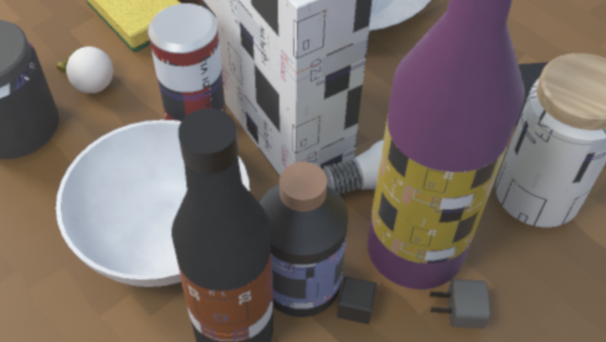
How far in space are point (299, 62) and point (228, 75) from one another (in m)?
0.16

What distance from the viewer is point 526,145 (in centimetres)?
56.5

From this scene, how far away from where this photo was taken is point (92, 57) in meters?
0.68

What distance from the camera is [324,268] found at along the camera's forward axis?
0.52 meters

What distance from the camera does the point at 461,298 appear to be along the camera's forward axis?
55.6cm

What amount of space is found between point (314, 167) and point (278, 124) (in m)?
0.11

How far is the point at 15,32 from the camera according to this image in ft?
1.99

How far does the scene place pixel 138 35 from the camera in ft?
2.37

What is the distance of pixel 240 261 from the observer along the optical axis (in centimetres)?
43.5

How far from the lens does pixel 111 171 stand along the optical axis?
0.61 meters

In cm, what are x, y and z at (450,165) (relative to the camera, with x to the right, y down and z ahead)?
(8.7, -0.3, 46.1)

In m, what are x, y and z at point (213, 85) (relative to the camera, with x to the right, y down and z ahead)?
(-0.071, -0.068, 0.598)

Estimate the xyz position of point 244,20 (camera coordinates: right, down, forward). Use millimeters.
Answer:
(-44, -112, 560)

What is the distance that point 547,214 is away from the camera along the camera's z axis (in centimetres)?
60.2
